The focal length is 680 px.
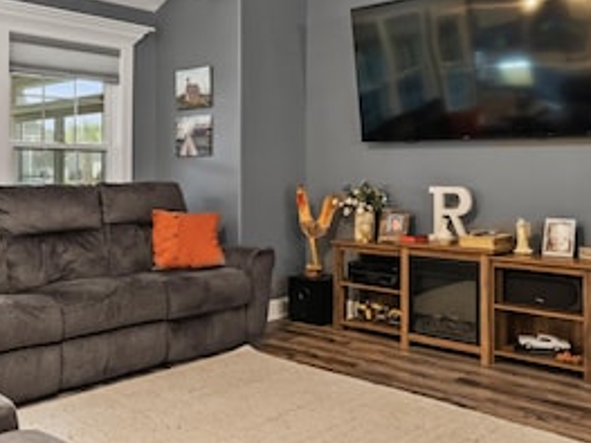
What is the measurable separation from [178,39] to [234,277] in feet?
7.04

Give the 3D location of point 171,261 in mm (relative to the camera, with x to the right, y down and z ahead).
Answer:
(-782, 243, 4334)

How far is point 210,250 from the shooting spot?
4.41m

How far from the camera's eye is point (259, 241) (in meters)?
5.04

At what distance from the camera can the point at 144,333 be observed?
3839 mm

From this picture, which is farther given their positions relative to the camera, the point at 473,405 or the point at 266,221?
the point at 266,221

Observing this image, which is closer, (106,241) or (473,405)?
(473,405)

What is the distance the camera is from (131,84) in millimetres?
5382

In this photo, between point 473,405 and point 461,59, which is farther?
point 461,59

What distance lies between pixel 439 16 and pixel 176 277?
2.36 m

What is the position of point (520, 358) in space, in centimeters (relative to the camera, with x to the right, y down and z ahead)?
(131, 78, 404)

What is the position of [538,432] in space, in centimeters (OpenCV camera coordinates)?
(105, 90, 303)

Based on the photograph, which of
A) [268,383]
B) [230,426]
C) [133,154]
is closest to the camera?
[230,426]

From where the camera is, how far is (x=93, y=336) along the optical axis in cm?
364

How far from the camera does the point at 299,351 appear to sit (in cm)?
431

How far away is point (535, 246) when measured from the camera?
4225mm

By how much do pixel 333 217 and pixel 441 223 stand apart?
1.00 meters

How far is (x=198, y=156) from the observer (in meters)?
5.16

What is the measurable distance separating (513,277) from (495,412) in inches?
40.3

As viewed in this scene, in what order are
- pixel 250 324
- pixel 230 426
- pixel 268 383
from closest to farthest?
1. pixel 230 426
2. pixel 268 383
3. pixel 250 324

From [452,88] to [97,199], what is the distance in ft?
7.97

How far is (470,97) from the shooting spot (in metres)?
4.31

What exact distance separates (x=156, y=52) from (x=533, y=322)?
3.52 meters
